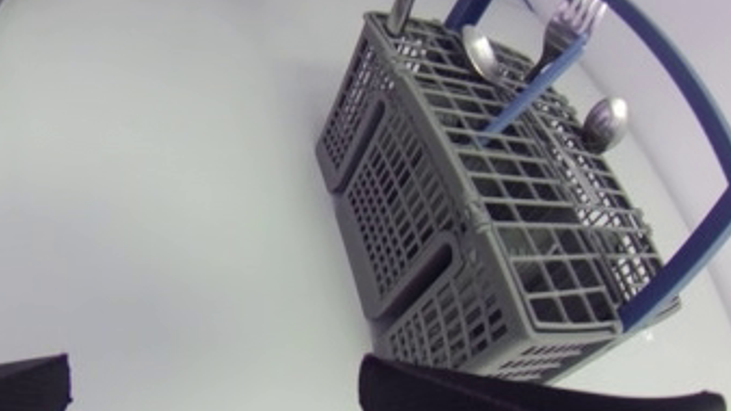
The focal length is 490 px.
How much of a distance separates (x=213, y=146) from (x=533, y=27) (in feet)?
2.42

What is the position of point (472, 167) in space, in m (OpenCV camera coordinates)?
(0.052, -0.018, 0.234)

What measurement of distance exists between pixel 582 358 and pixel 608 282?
0.04 m

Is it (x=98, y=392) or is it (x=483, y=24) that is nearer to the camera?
(x=98, y=392)

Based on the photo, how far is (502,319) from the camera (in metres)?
0.19

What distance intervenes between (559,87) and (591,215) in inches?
20.14

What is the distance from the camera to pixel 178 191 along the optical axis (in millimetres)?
298

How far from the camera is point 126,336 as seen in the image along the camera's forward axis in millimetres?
225

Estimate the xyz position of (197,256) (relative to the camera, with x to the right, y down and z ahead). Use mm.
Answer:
(-97, 30, 274)

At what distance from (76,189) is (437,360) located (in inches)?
9.21

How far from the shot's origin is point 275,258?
0.30 meters

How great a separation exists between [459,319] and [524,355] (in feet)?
0.12

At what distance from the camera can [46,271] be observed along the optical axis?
8.87 inches

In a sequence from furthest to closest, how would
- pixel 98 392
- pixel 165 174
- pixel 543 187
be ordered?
pixel 165 174 > pixel 543 187 > pixel 98 392

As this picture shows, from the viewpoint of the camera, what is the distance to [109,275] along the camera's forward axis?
0.24m

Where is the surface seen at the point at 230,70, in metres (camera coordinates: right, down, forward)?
(-0.112, -0.119, 0.404)

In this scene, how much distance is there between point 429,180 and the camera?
246 millimetres

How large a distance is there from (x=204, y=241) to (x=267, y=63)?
210 millimetres

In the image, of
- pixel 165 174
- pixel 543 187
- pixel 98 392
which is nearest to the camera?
pixel 98 392

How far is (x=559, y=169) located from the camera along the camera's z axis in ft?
0.85

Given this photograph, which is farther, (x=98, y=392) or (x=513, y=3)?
(x=513, y=3)

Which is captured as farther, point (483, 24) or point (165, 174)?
point (483, 24)

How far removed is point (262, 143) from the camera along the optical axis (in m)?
0.36
